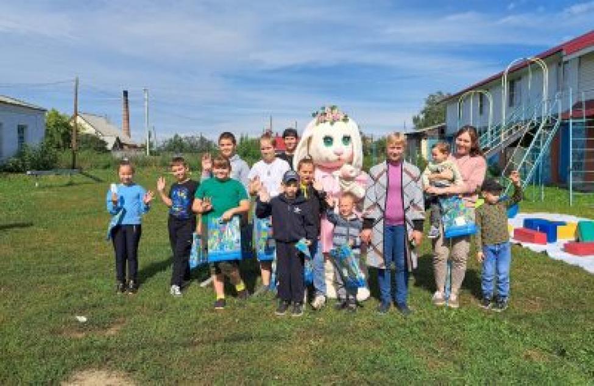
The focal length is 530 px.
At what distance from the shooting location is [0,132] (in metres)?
29.5

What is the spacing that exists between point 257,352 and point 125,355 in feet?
3.49

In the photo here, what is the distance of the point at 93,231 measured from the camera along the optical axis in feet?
35.3

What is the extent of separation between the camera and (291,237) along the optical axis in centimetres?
529

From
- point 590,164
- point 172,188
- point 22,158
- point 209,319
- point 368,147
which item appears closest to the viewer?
point 209,319

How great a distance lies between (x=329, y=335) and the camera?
187 inches

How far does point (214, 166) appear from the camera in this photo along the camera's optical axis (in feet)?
18.4

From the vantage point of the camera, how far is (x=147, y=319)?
519 cm

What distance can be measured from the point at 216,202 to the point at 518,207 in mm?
9919

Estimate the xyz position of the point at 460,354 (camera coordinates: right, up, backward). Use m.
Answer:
(1.31, -1.29, -4.27)

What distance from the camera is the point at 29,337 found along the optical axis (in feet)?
15.5

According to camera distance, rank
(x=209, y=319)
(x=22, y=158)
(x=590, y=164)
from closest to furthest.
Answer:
(x=209, y=319) < (x=590, y=164) < (x=22, y=158)

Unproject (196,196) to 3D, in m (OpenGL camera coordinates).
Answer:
(-1.06, -0.04, -5.63)

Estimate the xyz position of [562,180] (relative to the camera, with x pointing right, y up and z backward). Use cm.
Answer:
(989, 48, -1989)

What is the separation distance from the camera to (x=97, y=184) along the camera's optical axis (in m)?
23.3

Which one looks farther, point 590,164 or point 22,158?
point 22,158

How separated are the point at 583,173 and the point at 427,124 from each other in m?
49.8

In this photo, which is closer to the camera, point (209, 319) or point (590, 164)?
point (209, 319)

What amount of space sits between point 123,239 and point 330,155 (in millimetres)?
2577

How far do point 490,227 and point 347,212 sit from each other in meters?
1.43

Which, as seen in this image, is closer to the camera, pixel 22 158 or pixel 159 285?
pixel 159 285

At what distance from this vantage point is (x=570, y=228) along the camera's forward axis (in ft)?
29.7

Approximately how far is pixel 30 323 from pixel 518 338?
447 cm
